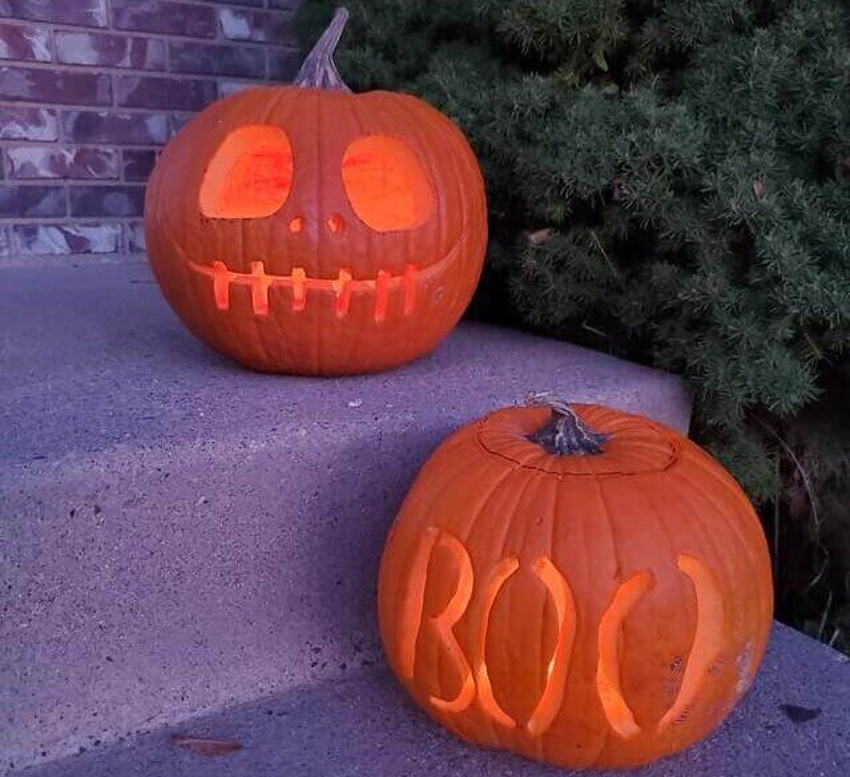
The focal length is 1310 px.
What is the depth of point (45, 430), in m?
1.03
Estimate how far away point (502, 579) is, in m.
0.94
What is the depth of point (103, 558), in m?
0.99
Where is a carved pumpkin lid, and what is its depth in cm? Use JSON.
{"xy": [605, 439], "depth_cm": 101.8}
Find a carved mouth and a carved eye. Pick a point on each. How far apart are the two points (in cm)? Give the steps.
Carved mouth: at (317, 285), depth ≈ 114.2 cm
Carved eye: at (386, 184), depth ≈ 116.6 cm
Offset in the image plane ≈ 10.9 cm
Depth offset = 116.6 − 114.2 = 2.4 cm
Straight-line distance = √(offset in the image plane² + depth offset²) = √(10.9² + 2.4²) = 11.2 cm
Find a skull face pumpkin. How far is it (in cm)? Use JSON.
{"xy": [318, 225], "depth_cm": 112.9}
